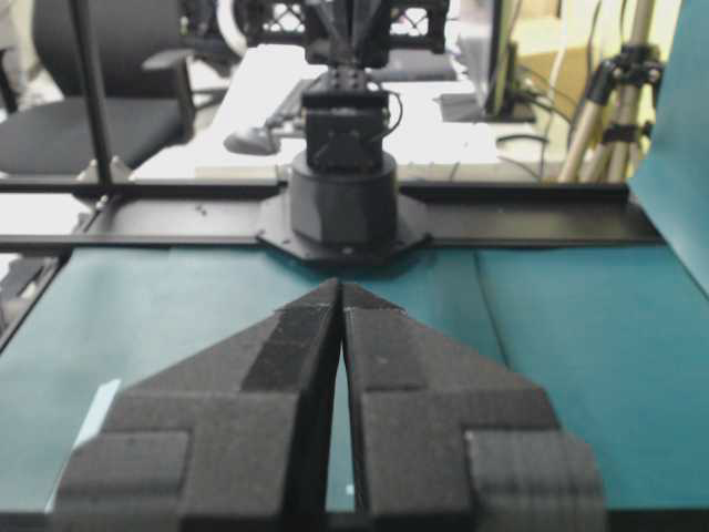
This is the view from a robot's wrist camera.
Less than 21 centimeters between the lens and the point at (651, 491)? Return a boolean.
False
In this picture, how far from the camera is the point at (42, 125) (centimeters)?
Around 197.0 centimeters.
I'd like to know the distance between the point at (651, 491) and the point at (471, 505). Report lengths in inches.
Approximately 18.6 inches.
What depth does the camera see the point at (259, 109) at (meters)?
Roughly 1.297 meters.
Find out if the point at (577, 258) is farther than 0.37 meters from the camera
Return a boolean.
True
